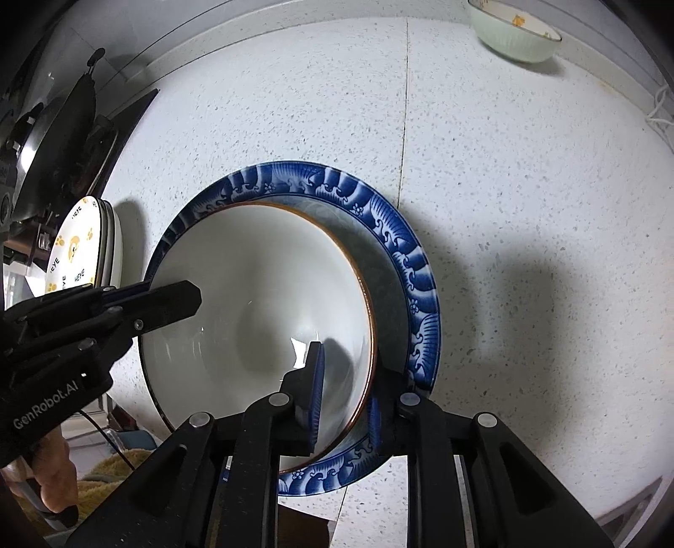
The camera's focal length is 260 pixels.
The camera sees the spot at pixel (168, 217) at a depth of 208 mm.
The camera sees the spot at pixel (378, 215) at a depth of 113 mm.
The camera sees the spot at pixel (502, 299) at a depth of 144 mm.
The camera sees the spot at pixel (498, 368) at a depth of 136 mm.
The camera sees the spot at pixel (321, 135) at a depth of 194 mm.
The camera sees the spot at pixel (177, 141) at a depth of 234 mm.
